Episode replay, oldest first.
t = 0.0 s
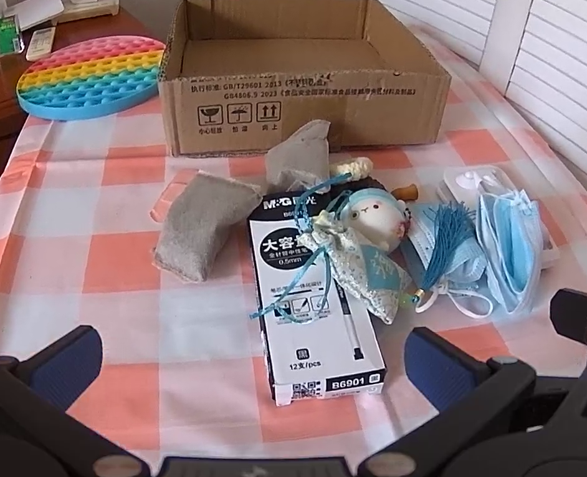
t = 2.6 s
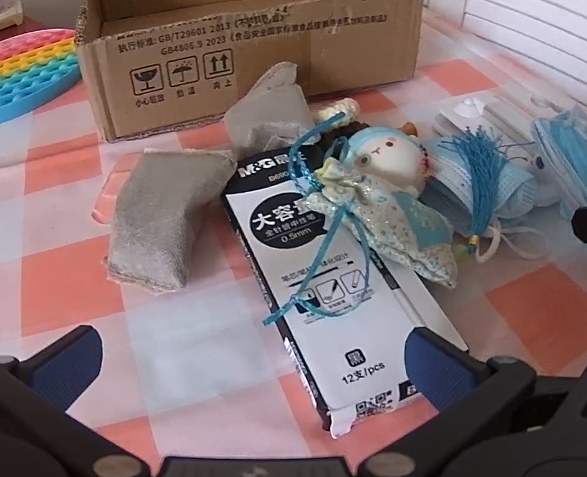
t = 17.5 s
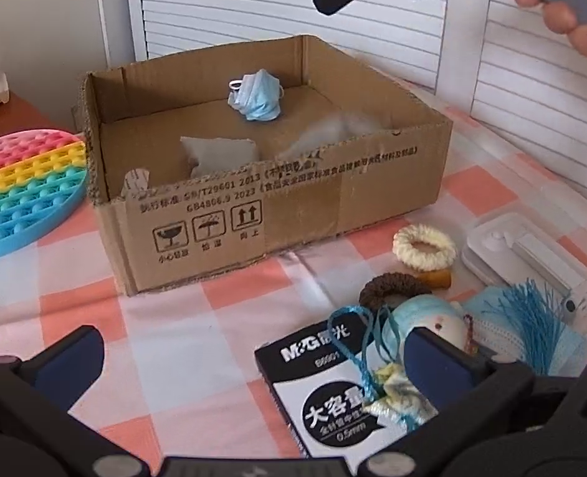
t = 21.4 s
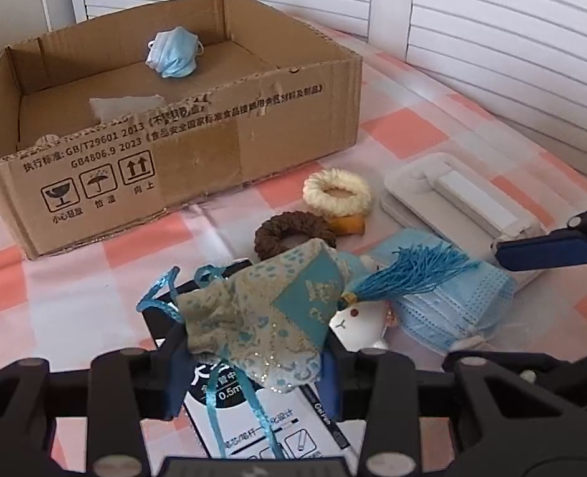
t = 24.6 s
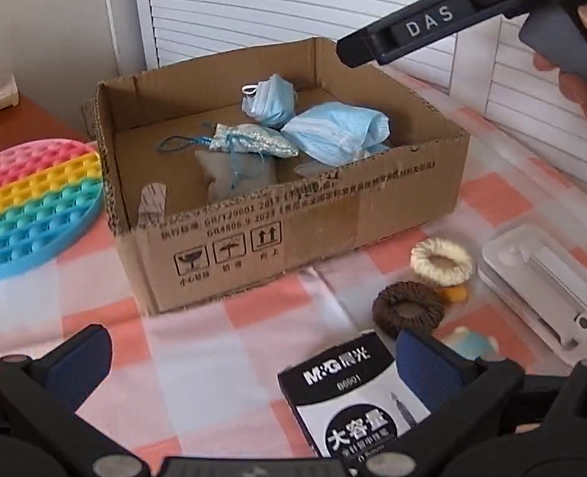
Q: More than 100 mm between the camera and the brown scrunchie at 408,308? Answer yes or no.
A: Yes.
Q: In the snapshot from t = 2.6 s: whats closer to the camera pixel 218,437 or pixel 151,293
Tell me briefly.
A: Pixel 218,437 is closer to the camera.
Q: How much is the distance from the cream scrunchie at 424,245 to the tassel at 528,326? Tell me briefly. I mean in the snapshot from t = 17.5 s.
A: Best guess: 117 mm.
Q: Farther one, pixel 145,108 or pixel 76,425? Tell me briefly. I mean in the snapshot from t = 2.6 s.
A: pixel 145,108
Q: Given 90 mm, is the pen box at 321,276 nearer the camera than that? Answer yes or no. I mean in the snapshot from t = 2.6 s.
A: No.
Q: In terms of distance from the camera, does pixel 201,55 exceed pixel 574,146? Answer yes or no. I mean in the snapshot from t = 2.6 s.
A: Yes.
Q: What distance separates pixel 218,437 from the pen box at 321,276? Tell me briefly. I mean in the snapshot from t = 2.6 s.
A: Estimated: 80 mm.
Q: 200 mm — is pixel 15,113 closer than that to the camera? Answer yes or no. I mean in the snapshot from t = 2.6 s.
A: No.
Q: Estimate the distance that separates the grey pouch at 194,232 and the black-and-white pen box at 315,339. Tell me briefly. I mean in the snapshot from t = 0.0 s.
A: roughly 111 mm
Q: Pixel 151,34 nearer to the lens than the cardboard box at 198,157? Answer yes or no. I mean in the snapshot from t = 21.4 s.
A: No.
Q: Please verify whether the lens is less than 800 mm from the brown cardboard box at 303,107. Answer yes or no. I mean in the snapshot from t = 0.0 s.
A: Yes.
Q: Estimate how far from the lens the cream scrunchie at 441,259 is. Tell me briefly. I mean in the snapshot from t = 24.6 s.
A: The depth is 334 mm.
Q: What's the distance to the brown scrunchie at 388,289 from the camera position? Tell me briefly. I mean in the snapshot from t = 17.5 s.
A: 288 mm.
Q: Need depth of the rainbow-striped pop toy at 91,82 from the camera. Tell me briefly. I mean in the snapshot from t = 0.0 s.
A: Around 469 mm.
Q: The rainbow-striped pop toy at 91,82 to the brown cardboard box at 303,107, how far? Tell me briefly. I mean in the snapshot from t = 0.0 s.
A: Close to 259 mm.
